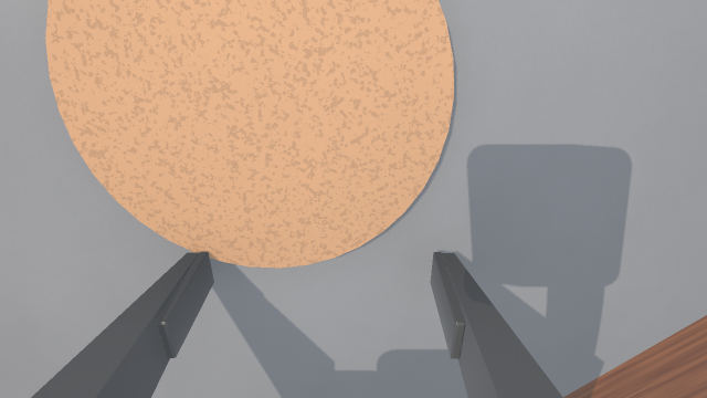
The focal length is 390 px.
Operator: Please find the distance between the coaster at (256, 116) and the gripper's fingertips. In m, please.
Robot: 0.046
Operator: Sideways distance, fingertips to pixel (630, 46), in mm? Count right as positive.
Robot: 74
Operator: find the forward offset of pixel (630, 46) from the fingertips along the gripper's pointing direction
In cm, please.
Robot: 0.6
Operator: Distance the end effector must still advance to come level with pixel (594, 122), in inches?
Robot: 0.2
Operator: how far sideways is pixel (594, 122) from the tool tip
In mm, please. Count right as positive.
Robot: 70
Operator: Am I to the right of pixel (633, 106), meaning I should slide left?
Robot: No.
